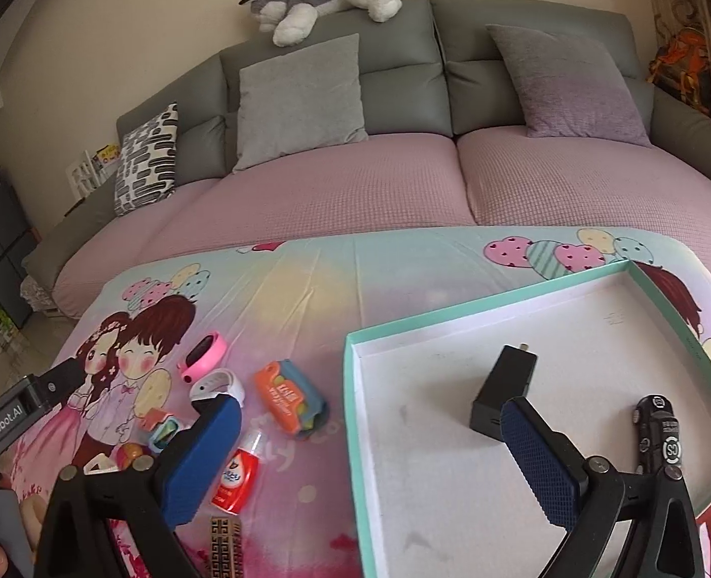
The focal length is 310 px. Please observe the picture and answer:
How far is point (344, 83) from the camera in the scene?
2.409ft

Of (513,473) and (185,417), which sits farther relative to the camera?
(185,417)

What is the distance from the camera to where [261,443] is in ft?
0.737

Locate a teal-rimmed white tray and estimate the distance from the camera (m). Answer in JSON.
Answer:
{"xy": [349, 404], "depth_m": 0.202}

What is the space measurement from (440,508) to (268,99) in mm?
970

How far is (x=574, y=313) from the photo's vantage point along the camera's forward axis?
0.230 metres

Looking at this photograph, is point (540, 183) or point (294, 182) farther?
point (294, 182)

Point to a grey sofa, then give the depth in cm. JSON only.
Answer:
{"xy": [398, 95], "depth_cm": 78.3}

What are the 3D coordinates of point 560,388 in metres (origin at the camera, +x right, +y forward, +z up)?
(0.153, 0.188, -0.072)

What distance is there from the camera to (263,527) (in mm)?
169

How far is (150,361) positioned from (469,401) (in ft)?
1.178

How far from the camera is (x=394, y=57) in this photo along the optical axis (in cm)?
77.0

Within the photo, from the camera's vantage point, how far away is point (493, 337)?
9.43 inches

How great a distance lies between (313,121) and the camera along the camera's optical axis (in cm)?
74.8

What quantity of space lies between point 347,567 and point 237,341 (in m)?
0.244

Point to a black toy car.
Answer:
[658,434]

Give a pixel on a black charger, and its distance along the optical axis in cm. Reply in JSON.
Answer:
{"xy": [506, 386], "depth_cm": 16.7}

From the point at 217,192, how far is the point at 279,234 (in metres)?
0.384

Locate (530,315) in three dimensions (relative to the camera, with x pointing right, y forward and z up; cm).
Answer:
(15.4, 24.3, -2.2)

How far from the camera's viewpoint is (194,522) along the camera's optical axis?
0.174m

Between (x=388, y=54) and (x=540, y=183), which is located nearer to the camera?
(x=540, y=183)
